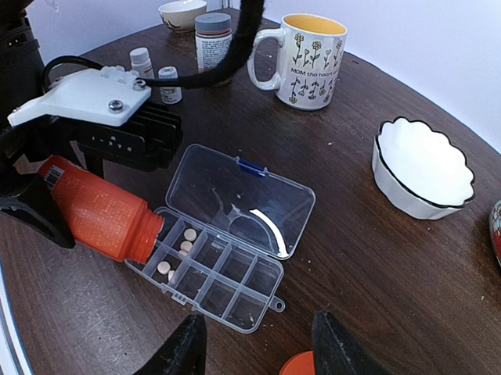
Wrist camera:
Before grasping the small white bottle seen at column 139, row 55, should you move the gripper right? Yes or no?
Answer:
No
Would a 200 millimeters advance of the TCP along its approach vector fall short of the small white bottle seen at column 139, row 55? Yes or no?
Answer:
Yes
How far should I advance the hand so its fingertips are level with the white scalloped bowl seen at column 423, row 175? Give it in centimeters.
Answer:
~20.9 centimeters
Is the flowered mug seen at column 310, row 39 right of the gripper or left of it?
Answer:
Right
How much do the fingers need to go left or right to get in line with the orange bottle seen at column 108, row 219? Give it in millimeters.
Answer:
Left 102 millimeters
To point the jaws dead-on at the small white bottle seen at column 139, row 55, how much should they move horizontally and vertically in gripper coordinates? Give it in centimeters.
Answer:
Left 18.3 centimeters, up 13.3 centimeters
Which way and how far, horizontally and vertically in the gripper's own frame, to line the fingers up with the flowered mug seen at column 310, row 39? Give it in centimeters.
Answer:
Right 6.3 centimeters, up 13.4 centimeters
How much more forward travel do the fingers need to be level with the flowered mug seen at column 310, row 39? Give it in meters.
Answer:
~0.257 meters
